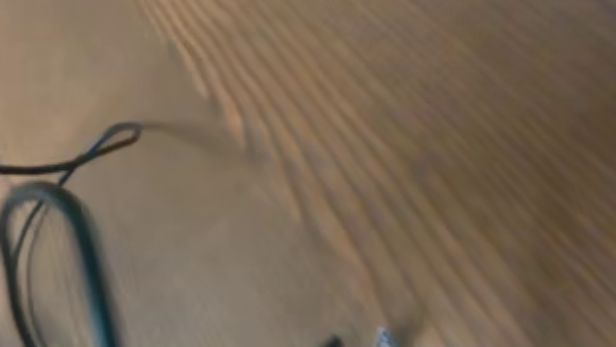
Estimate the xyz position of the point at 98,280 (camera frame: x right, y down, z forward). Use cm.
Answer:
(-15.5, 7.9, 45.5)

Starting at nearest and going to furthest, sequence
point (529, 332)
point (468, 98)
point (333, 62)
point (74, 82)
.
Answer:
point (529, 332) < point (468, 98) < point (333, 62) < point (74, 82)

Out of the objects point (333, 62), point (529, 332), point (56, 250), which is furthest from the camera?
point (56, 250)

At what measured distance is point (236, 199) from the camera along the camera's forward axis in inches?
16.79

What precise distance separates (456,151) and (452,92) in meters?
0.037

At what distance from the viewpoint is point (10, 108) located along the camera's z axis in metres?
0.593

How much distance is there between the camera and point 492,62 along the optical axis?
38.7 centimetres

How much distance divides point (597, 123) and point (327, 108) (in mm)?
150

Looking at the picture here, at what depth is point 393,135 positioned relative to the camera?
0.395 meters

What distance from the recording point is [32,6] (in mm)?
643

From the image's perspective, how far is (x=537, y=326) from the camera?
32.2cm

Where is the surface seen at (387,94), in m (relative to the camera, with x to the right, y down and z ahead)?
(0.046, -0.048, 0.408)

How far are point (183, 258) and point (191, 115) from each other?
0.111m

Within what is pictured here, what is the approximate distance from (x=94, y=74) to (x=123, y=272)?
0.198 metres

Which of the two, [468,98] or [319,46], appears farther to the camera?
[319,46]

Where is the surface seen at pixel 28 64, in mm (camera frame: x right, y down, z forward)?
(-276, -110, 606)

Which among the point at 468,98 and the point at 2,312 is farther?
the point at 2,312

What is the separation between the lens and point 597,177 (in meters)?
0.338

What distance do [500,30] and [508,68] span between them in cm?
2.6

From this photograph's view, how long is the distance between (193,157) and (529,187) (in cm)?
22.2

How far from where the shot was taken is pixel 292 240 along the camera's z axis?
39.6 cm

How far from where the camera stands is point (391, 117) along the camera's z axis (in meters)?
0.400
